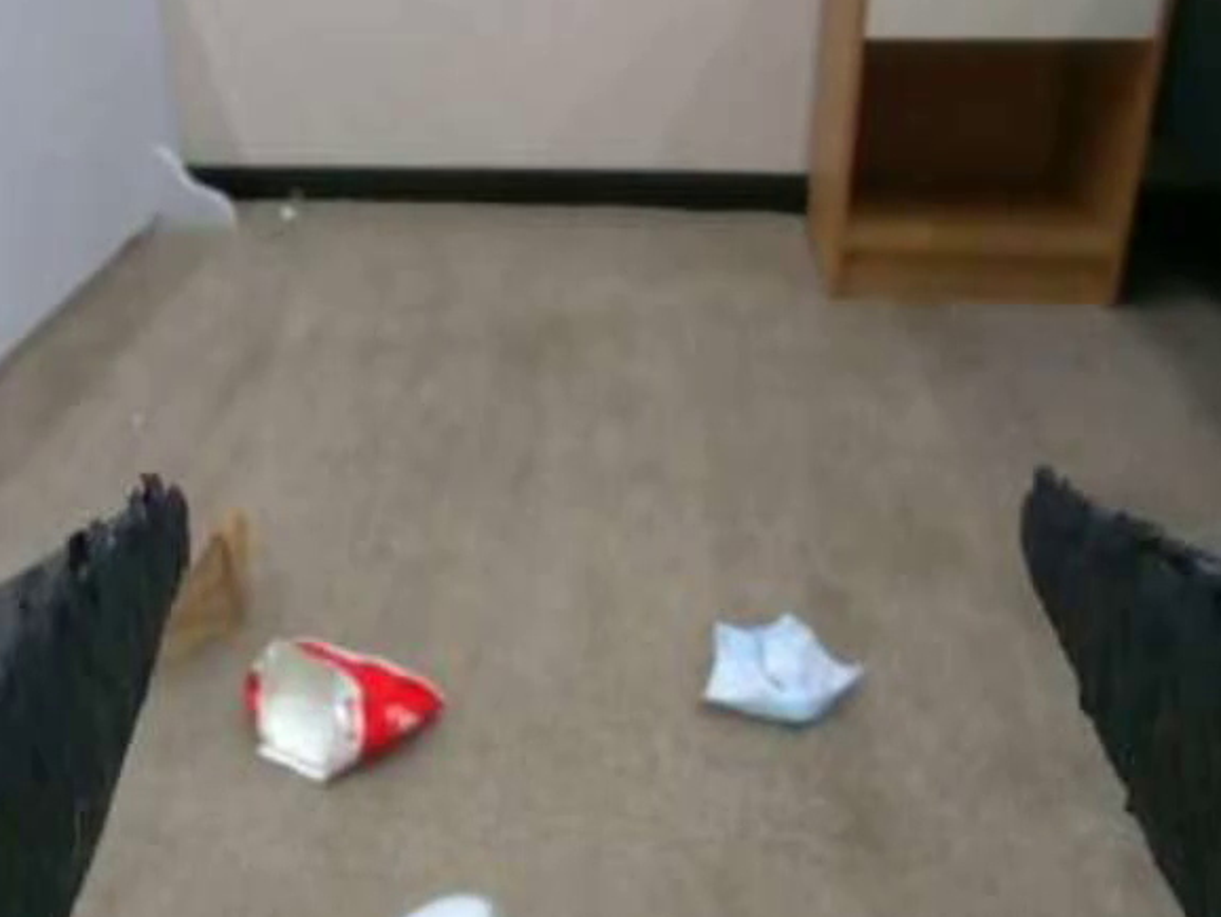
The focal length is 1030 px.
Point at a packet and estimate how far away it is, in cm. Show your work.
Pixel: (336, 706)
Opposite edges: (244, 685), (407, 739)
Size in pixels = sqrt((407 - 244)**2 + (739 - 685)**2) = 172 px
Physical size ~ 14.4 cm
Depth = focal length * physical size / size in pixels = 1030 * 14.4 / 172 = 86.2 cm
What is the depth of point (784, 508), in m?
1.097
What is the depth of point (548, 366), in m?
1.349
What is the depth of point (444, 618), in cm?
97.0
